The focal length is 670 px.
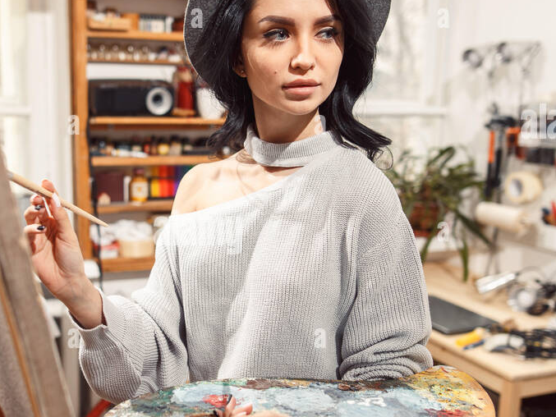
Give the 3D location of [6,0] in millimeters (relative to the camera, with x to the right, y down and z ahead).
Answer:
(-1086, -830, 2630)

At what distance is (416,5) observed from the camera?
3.53 meters

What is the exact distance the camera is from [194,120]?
266cm

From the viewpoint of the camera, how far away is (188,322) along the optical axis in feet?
3.09

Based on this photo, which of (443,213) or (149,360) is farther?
(443,213)

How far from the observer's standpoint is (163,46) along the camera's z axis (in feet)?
8.96

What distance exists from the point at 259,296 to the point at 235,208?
0.44ft

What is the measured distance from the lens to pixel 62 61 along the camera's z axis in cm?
263

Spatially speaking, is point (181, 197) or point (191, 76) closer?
point (181, 197)

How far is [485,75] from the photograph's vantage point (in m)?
3.31

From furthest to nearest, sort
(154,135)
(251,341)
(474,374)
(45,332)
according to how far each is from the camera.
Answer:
(154,135) → (474,374) → (251,341) → (45,332)

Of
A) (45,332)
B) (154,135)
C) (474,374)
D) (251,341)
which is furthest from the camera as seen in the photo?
(154,135)

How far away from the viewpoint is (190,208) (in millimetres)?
986

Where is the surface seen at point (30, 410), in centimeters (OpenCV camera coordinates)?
(-24, 19, 60)

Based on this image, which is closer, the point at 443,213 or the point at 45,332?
the point at 45,332

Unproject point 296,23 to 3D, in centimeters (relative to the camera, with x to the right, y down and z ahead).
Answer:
(2, -24, 89)

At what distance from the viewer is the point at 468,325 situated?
2.51 metres

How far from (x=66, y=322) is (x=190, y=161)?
0.81 meters

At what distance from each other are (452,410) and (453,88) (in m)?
2.94

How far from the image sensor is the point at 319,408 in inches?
29.4

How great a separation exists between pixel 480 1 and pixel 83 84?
1971 mm

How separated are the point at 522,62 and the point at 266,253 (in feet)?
8.26

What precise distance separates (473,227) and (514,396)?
1.14m
